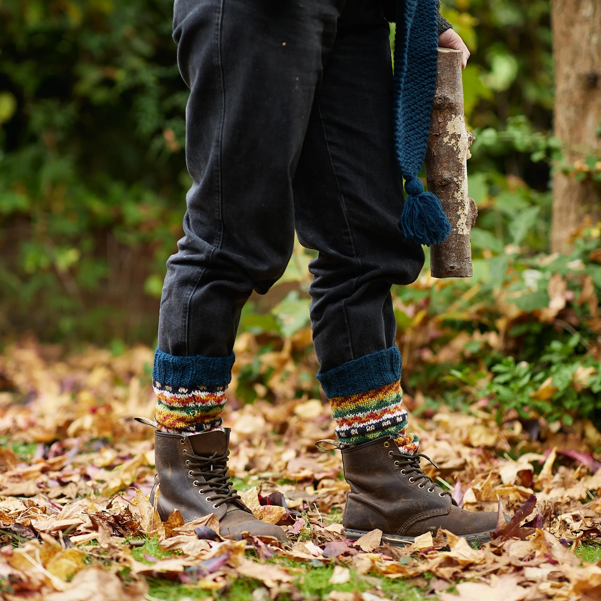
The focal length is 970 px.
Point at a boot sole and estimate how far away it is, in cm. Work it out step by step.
Pixel: (411, 539)
Endpoints: (346, 536), (489, 538)
Span in the image = sqrt((489 - 346)^2 + (538 - 536)^2) = 143 px
Actual span ≈ 24.7 cm
Depth = focal length * actual span / span in the image = 970 * 24.7 / 143 = 167.5 cm
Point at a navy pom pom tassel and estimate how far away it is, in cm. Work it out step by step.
Pixel: (423, 215)
Endpoints: (409, 178), (433, 243)
Span in the image = sqrt((433 - 409)^2 + (243 - 178)^2) = 69 px
Actual span ≈ 11.7 cm
Depth = focal length * actual span / span in the image = 970 * 11.7 / 69 = 164.5 cm
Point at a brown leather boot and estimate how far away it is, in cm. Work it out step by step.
Pixel: (402, 497)
Endpoints: (344, 471), (489, 538)
Span in the image = sqrt((489 - 344)^2 + (538 - 471)^2) = 160 px
Actual span ≈ 27.9 cm
Depth = focal length * actual span / span in the image = 970 * 27.9 / 160 = 169.1 cm
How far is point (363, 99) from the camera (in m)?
1.66
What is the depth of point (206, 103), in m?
1.56
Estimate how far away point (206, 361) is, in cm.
160.1
